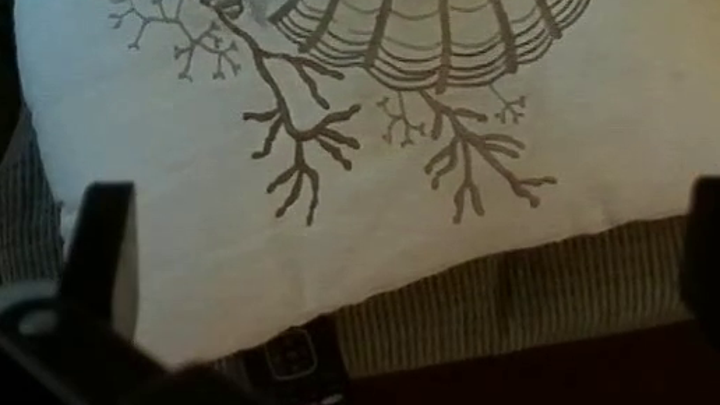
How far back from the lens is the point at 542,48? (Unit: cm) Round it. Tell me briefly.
Close to 51 cm.
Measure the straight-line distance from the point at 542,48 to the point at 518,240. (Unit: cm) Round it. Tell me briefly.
Estimated: 10 cm.
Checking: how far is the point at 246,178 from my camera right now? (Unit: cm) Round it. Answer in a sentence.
The camera is 49 cm from the point at 246,178.
